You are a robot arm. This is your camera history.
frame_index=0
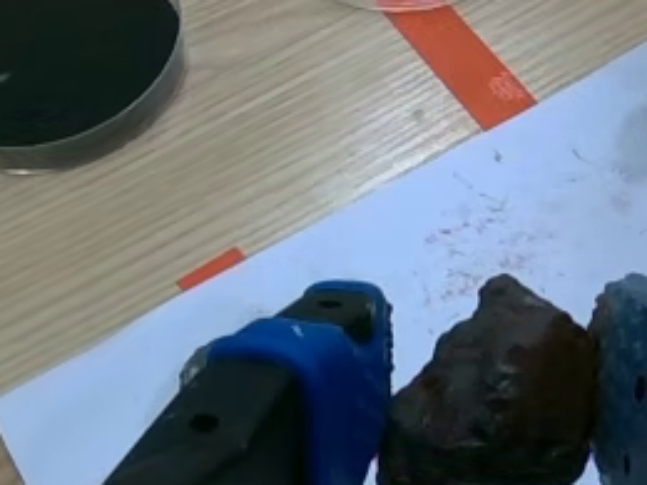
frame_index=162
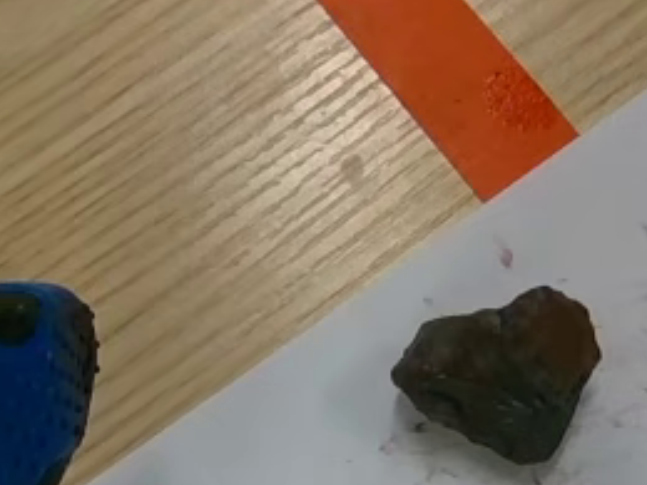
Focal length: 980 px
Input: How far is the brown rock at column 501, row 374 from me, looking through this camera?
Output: 12.8 cm.
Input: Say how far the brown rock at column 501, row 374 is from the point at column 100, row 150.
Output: 7.6 cm.
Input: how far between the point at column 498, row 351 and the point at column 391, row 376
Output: 1.7 cm.
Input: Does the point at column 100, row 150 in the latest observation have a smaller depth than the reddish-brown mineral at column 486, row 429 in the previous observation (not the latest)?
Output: No.
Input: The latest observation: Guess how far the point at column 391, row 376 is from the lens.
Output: 13.7 cm.
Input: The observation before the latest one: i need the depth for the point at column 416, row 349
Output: 26.0 cm.
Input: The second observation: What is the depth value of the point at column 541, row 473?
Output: 14.0 cm.
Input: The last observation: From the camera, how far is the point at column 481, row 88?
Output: 16.1 cm.
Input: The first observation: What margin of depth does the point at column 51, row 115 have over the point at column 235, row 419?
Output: 20.8 cm.
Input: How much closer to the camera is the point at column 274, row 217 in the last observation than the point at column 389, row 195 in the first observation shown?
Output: 12.9 cm.
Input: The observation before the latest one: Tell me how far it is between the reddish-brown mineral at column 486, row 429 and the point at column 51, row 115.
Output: 22.0 cm.
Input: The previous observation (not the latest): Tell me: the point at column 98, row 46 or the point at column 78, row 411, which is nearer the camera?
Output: The point at column 78, row 411.
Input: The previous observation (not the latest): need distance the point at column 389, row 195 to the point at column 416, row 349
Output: 5.0 cm.
